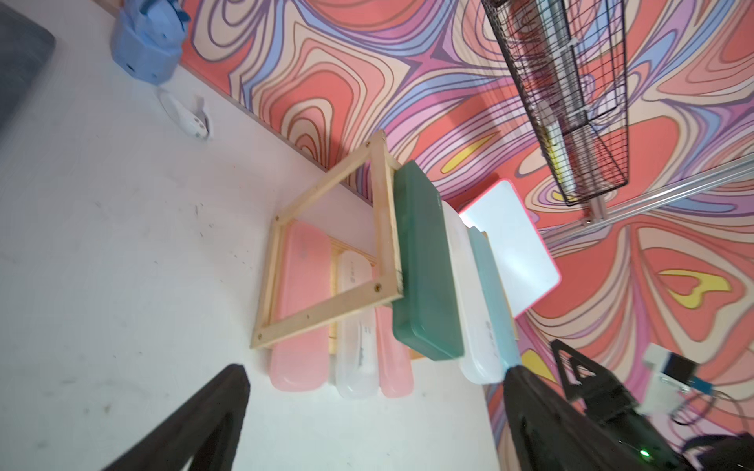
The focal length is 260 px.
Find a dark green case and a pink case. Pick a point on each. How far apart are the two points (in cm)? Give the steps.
Dark green case: at (425, 314), depth ≈ 20.2 cm
Pink case: at (299, 362), depth ≈ 32.5 cm
Gap across the image ≈ 16.2 cm
Depth gap = 32.5 − 20.2 = 12.3 cm
Distance = √(gap across the image² + depth gap²) = √(16.2² + 12.3²) = 20.3 cm
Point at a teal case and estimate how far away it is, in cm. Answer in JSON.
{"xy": [493, 291], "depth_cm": 38.7}
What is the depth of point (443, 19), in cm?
41.2
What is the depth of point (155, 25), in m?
0.30
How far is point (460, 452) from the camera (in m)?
0.56
